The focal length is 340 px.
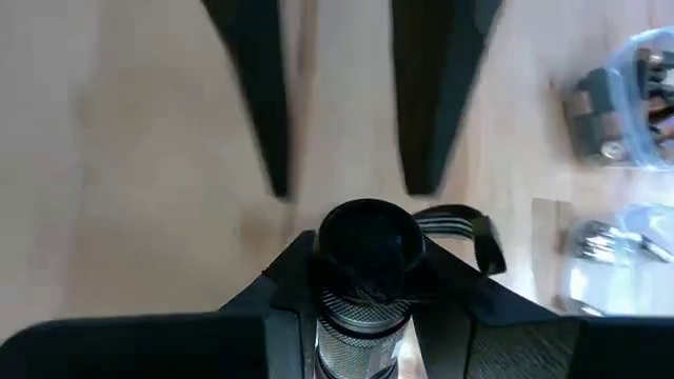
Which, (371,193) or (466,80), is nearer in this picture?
(466,80)

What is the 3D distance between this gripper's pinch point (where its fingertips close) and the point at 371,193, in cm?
8.3

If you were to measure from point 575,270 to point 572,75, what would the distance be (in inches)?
5.84

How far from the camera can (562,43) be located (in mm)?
262

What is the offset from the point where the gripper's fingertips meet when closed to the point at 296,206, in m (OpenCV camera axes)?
(-0.031, -0.010, 0.065)

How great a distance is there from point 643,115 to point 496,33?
4.18 inches

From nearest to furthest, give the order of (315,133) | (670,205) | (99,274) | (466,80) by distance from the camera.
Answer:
(466,80) → (99,274) → (315,133) → (670,205)

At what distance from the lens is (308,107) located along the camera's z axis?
18.2 centimetres

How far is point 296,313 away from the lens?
0.224 ft

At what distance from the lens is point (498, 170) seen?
0.739 feet

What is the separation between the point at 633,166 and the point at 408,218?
0.24 meters

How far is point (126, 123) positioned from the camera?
0.15m

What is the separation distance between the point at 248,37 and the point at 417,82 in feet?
0.14

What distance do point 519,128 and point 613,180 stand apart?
0.339 feet

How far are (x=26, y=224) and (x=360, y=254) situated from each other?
0.14 meters

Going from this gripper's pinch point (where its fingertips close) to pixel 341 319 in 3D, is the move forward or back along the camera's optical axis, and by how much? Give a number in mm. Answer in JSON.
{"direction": "back", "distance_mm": 28}

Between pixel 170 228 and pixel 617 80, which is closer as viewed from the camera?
pixel 170 228

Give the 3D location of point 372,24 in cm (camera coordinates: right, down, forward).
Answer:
(2.2, -9.9, 20.2)

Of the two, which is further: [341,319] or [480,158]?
[480,158]

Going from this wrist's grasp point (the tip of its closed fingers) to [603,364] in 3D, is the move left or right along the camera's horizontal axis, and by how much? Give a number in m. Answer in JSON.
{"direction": "right", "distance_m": 0.018}

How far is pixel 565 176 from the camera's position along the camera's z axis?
248 mm

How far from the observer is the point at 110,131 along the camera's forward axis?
14.8 cm

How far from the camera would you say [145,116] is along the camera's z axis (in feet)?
0.51

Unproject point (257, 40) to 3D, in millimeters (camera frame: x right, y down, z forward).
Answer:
(-16, -30, 68)

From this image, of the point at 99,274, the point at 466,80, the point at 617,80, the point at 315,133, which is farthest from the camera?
the point at 617,80

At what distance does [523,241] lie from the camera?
0.746 feet

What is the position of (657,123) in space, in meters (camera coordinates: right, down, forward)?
(0.235, -0.049, 0.247)
